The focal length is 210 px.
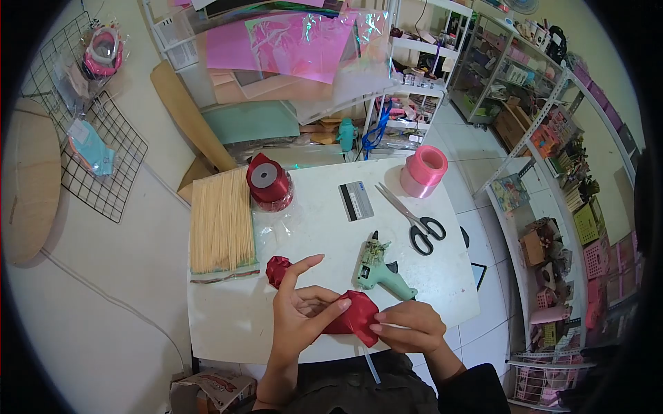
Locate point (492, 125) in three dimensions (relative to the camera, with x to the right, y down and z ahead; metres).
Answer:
(1.519, -0.703, 1.418)

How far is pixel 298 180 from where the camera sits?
0.449m

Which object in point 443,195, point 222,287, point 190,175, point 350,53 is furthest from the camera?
point 190,175

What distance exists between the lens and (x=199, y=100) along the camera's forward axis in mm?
825

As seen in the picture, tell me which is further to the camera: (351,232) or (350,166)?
(350,166)

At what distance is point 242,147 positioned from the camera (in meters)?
1.301

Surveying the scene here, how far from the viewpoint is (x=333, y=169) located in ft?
1.517

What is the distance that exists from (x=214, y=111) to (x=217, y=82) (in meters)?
0.231

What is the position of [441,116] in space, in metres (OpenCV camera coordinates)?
(0.976, -0.737, 1.522)

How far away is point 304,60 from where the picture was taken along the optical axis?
69.6cm

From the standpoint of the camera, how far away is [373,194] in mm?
434

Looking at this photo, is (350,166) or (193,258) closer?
(193,258)

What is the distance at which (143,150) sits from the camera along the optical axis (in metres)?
0.583

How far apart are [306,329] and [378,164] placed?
38.0 cm

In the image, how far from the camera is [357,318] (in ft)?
0.677

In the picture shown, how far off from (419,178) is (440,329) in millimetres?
283

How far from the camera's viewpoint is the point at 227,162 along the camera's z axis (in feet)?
3.512

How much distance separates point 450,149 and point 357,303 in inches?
60.80

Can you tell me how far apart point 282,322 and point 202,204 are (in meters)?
0.321

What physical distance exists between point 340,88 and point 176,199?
3.093 feet

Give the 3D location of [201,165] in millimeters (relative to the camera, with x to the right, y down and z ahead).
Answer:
(-712, -212, 1048)

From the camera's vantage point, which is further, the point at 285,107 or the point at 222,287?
the point at 285,107

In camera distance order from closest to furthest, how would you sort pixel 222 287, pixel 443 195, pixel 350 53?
pixel 222 287 < pixel 443 195 < pixel 350 53
